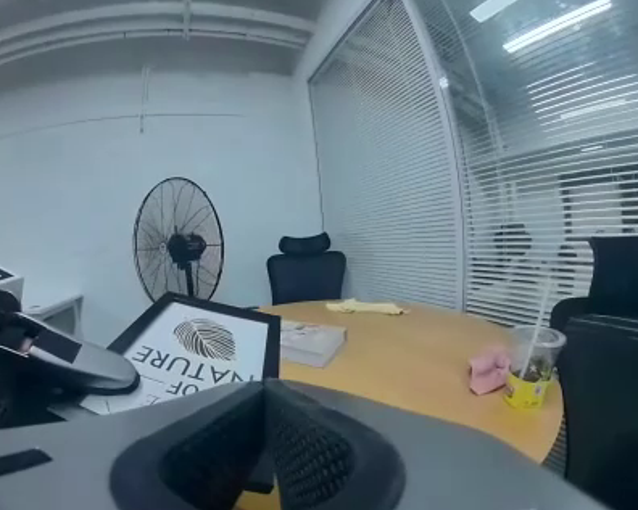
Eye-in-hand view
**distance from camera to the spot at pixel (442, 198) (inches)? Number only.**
39.0

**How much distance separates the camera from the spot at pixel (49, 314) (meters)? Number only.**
0.873

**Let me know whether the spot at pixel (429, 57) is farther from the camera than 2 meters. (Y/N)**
N.

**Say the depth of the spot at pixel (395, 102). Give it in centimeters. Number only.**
112.9

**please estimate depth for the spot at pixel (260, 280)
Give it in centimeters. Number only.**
189.1

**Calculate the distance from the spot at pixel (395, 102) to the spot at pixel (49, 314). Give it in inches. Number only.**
90.0

